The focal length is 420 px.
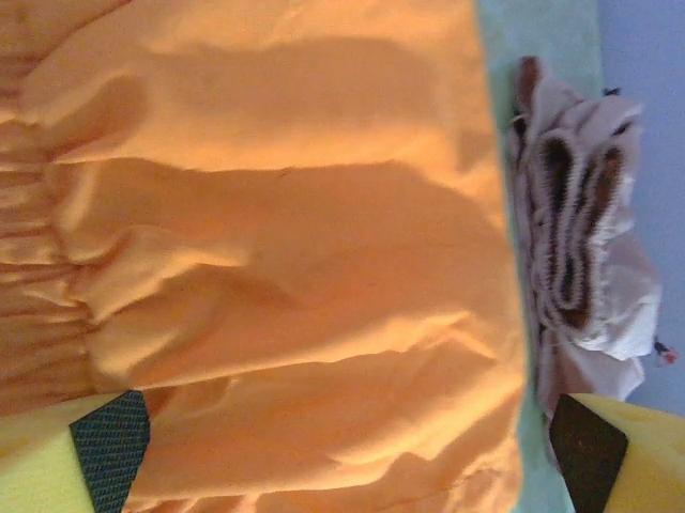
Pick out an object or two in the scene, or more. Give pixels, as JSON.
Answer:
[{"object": "folded orange shorts", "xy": [277, 246]}]

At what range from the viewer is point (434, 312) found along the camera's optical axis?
6.41 inches

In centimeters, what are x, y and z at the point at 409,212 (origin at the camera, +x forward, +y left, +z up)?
(17.3, -2.7, 1.8)

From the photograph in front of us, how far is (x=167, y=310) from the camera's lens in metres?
0.106

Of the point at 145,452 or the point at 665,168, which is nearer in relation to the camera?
the point at 145,452

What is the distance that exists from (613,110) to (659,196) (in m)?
0.252

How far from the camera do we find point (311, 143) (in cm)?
13.1

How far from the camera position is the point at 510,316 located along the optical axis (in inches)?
7.88

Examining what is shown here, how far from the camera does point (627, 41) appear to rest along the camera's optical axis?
1.862 ft

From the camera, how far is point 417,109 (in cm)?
17.1

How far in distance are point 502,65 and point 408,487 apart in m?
0.303

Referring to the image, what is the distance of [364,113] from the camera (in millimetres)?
148

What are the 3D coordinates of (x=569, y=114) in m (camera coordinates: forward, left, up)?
(0.357, -0.195, 0.121)

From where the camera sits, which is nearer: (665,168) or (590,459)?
(590,459)

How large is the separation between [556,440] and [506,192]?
0.828 ft

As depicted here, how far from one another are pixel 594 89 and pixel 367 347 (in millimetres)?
525

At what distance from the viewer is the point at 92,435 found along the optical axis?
76 mm

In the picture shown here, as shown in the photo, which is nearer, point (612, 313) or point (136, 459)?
point (136, 459)
